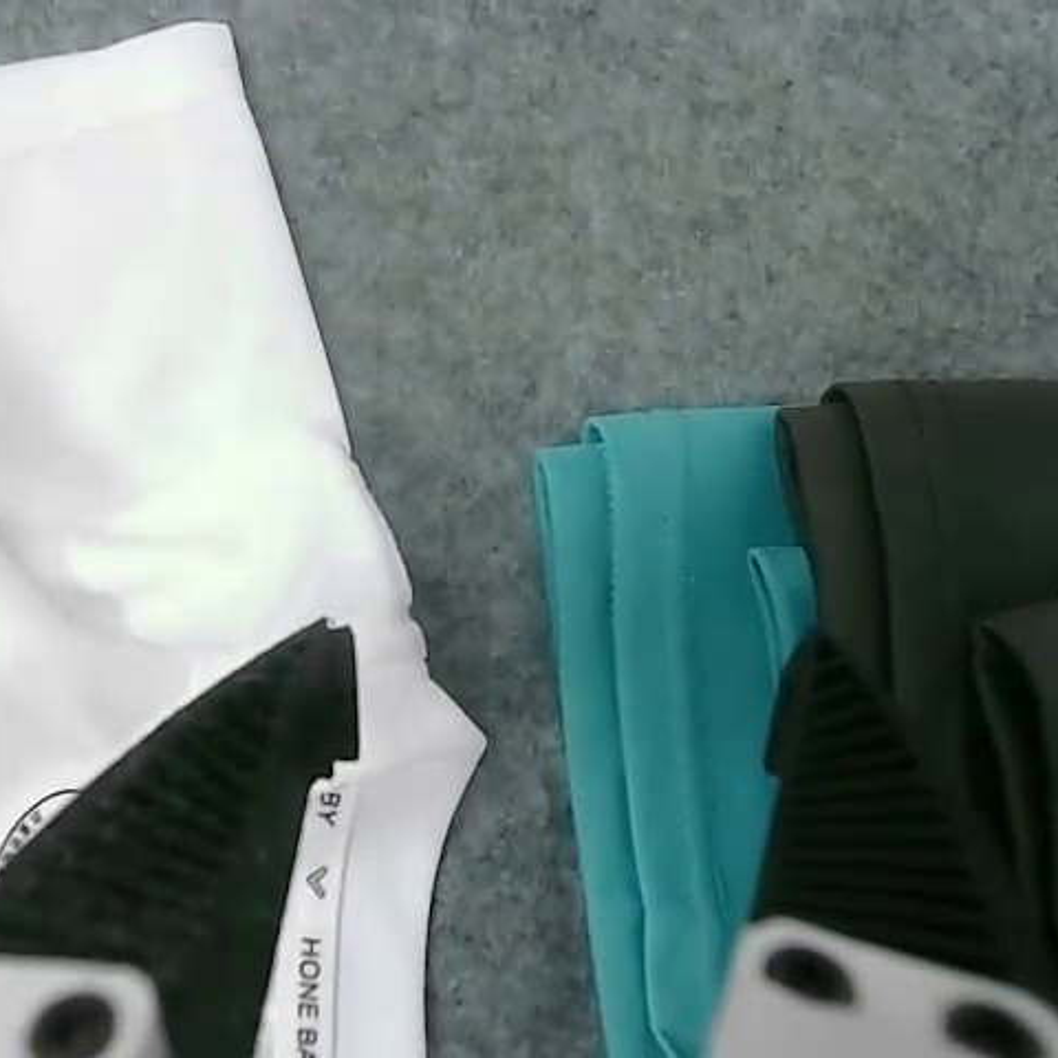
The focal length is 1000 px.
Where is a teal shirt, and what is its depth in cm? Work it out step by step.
Pixel: (660, 660)
Edges: (659, 411), (723, 972)
Size in the image = sqrt((723 - 659)^2 + (972 - 411)^2) = 565 px
True size: about 10.0 cm
Depth = focal length * true size / size in the image = 1000 * 10.0 / 565 = 17.7 cm
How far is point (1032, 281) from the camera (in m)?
0.207
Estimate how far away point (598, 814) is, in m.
0.177
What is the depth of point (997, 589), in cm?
17.1
